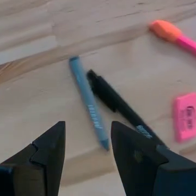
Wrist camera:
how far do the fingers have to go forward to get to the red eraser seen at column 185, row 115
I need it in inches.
The red eraser seen at column 185, row 115 is 2.3 inches ahead.
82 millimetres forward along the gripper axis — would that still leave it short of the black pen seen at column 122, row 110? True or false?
false
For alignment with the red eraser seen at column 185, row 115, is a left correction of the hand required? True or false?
false
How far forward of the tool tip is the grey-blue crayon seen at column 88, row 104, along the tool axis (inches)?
Around 1.6 inches forward.
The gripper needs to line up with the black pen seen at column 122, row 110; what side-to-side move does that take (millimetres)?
31 millimetres right to line up with the black pen seen at column 122, row 110.
